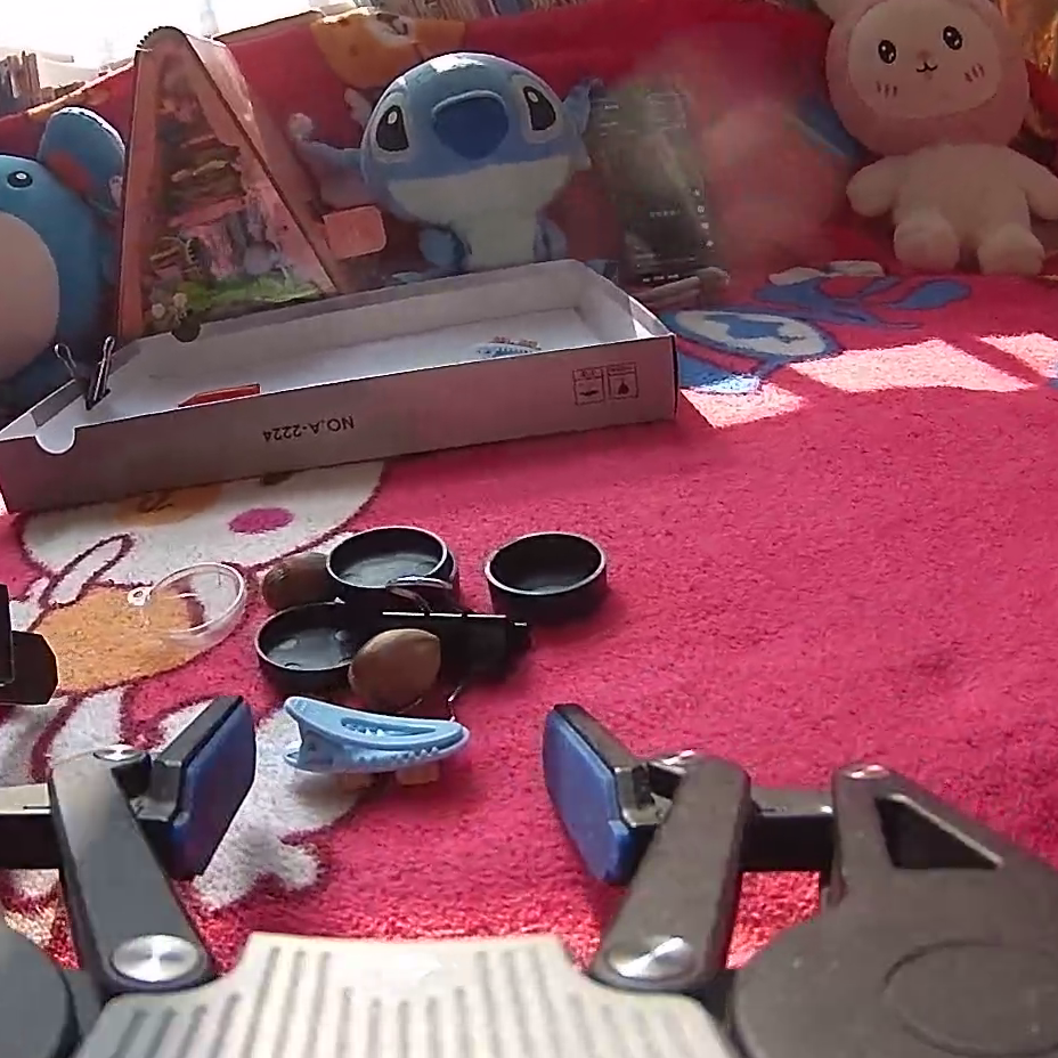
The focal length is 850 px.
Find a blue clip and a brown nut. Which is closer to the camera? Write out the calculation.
Blue clip: pixel (338, 738), depth ≈ 17.1 cm
Brown nut: pixel (395, 670), depth ≈ 19.5 cm
Comparison: 17.1 < 19.5
Answer: blue clip
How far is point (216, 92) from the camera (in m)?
0.500
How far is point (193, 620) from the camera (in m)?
0.250
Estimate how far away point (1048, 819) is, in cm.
12.0
